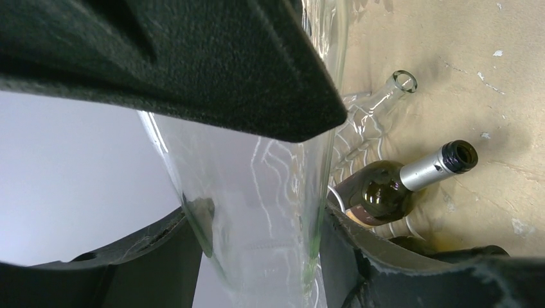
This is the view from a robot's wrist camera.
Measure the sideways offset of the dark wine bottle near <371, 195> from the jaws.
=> Right: 120 mm.
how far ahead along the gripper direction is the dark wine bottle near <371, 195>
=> 104 mm.
